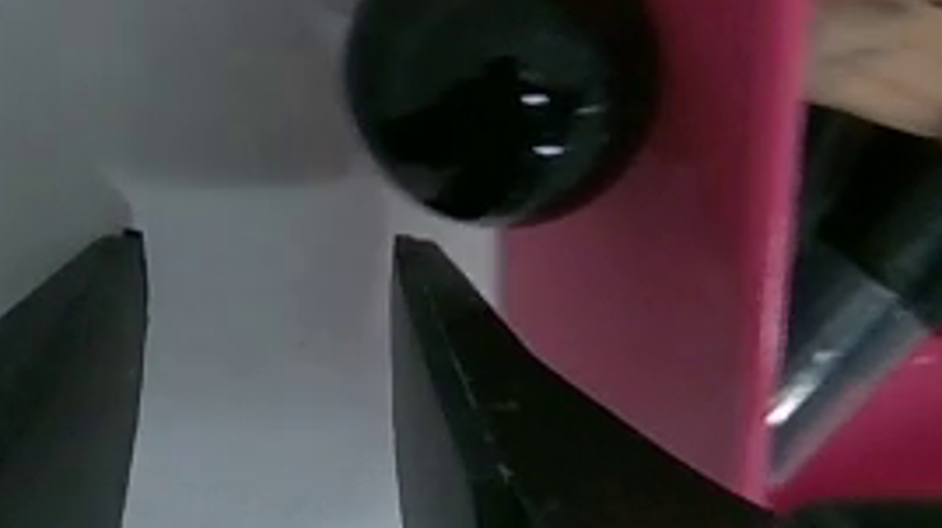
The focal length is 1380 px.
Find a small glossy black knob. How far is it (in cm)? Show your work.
Position in the image: (499, 43)
Endpoints: (344, 69), (660, 69)
Size in the image = 660 - 344 = 316 px
Physical size ≈ 3.0 cm
Depth = focal length × physical size / size in the image = 1380 × 3.0 / 316 = 13.1 cm
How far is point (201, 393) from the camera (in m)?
0.158
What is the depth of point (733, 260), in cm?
12.7
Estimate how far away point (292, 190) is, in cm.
15.4
